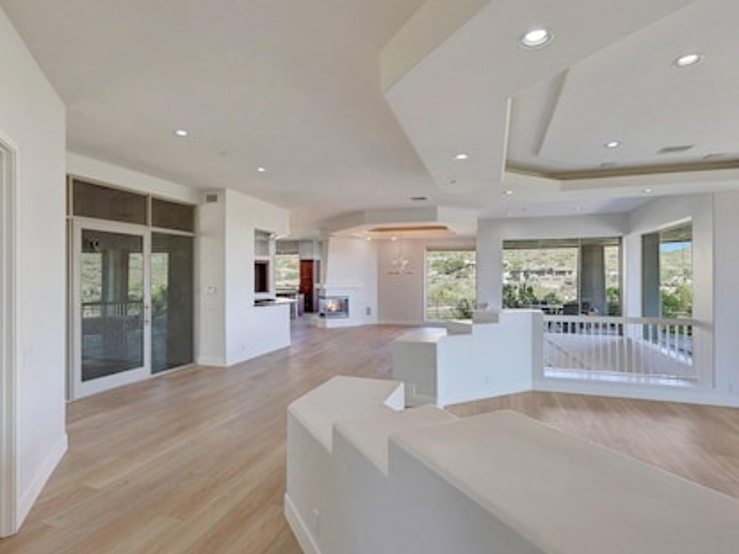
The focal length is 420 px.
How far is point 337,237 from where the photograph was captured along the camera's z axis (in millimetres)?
11792

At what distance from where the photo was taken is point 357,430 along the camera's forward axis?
1727 millimetres

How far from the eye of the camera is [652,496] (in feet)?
2.89

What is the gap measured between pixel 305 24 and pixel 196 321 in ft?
18.6

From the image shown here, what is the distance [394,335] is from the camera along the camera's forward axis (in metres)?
10.4

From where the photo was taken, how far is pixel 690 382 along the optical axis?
5.54 meters

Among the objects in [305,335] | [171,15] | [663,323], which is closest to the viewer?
[171,15]

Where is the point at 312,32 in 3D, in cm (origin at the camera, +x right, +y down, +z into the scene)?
(-33, -140, 243)

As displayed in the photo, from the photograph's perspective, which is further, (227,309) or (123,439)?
(227,309)

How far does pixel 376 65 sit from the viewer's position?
2.76 meters

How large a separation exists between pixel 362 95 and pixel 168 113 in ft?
5.66

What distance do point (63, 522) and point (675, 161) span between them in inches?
258

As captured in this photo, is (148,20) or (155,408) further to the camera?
(155,408)

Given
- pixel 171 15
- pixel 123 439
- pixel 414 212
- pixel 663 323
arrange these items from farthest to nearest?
pixel 414 212 → pixel 663 323 → pixel 123 439 → pixel 171 15

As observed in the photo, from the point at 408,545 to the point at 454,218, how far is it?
7503mm

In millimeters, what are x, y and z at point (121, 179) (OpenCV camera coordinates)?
(-3201, -1263, 5471)

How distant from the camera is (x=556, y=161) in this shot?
4931 millimetres

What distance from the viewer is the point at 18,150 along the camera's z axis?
247 centimetres

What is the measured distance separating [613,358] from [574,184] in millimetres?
3019

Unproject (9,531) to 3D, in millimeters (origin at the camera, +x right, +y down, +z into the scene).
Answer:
(-2005, 1422, 2332)

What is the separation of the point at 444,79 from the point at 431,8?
369 millimetres

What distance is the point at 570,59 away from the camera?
2.11 metres

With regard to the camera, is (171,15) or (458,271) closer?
(171,15)
